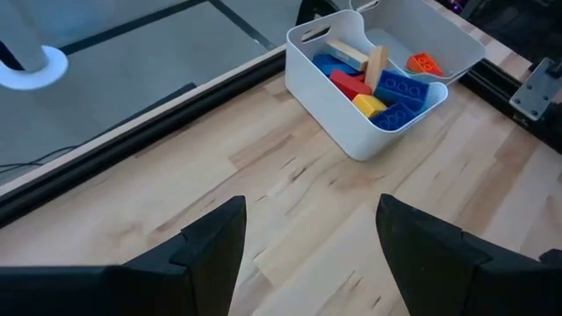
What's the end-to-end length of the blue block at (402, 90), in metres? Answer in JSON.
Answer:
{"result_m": 0.063}
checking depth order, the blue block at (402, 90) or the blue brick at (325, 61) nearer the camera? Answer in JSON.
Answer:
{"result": "blue block"}
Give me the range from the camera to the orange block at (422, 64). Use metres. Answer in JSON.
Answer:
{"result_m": 0.469}
